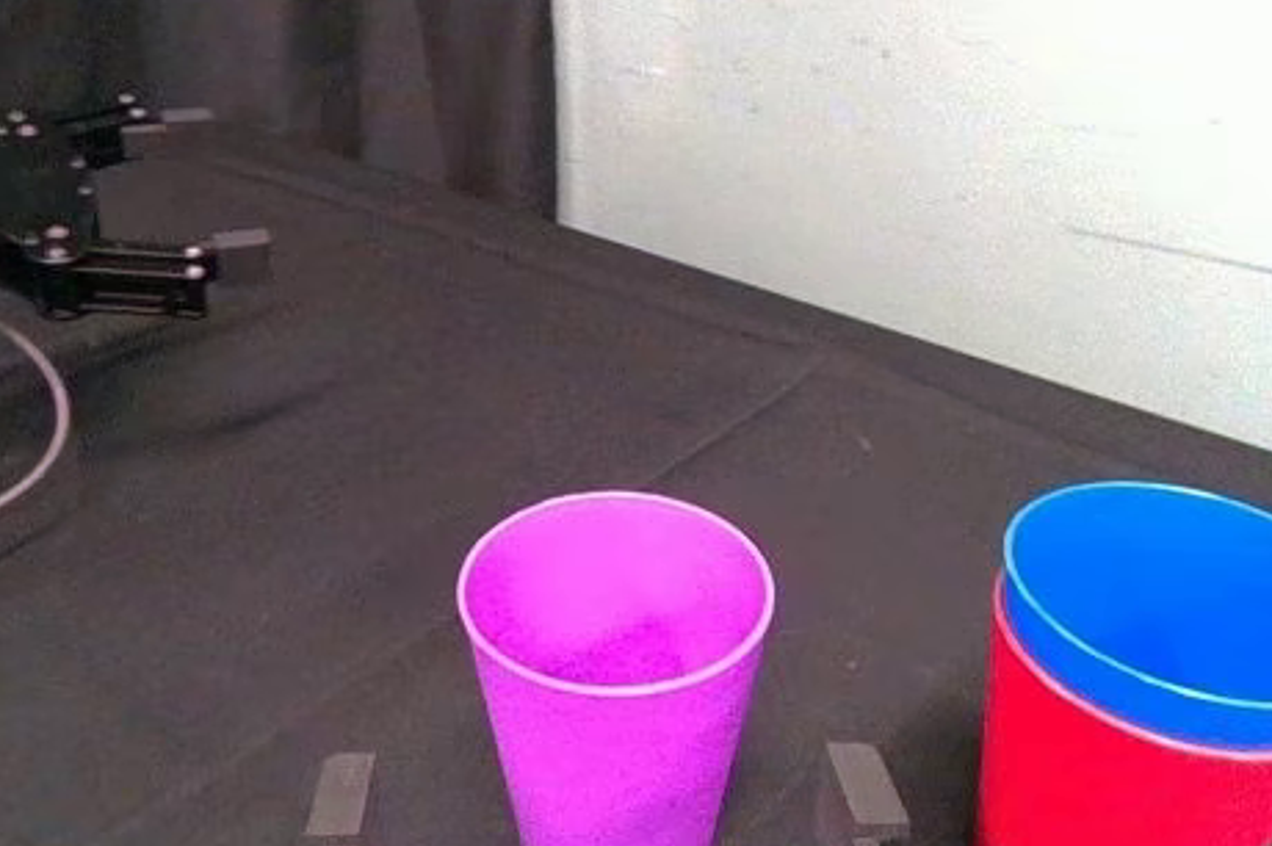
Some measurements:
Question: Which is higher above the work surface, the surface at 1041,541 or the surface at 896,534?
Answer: The surface at 1041,541

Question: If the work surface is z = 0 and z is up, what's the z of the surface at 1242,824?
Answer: 2.5 inches

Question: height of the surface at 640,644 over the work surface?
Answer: 1.6 inches

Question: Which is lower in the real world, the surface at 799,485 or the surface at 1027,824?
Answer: The surface at 799,485

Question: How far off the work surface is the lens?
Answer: 8.8 inches

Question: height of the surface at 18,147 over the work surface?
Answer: 4.7 inches

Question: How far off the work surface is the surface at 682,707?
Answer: 3.0 inches

